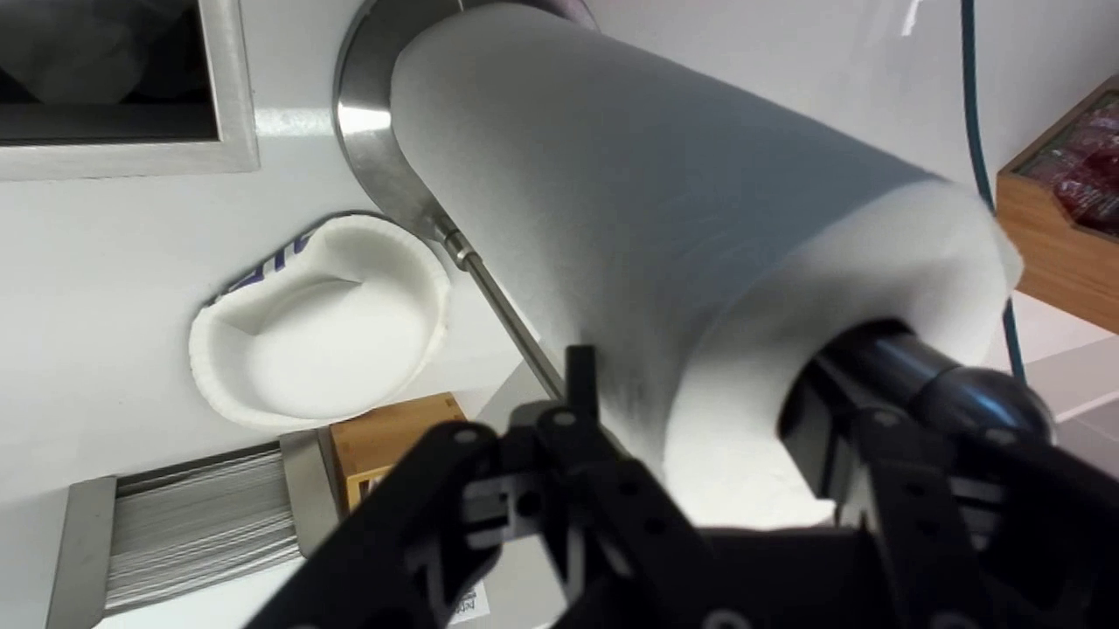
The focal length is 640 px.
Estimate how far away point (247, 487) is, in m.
0.395
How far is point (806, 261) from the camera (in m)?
0.127
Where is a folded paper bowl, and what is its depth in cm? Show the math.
Pixel: (332, 349)
Edge pixels: (271, 259), (377, 407)
Size in pixels = sqrt((377 - 271)^2 + (407 - 259)^2) = 182 px
Actual size: about 11.2 cm
Depth = focal length * actual size / size in pixels = 640 * 11.2 / 182 = 39.4 cm
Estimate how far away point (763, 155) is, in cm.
14.7
